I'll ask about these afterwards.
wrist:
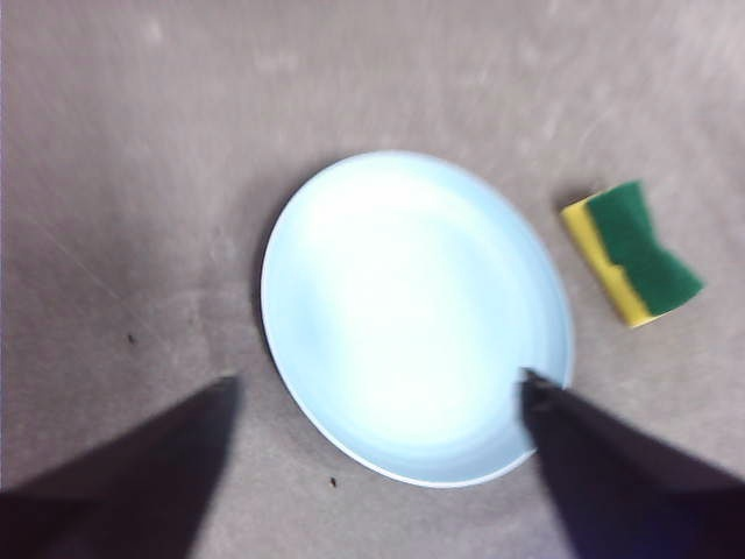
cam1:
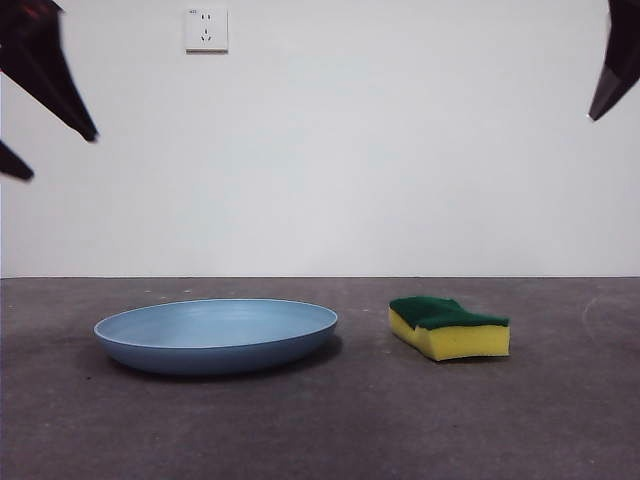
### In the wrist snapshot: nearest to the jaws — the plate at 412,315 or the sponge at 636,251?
The plate.

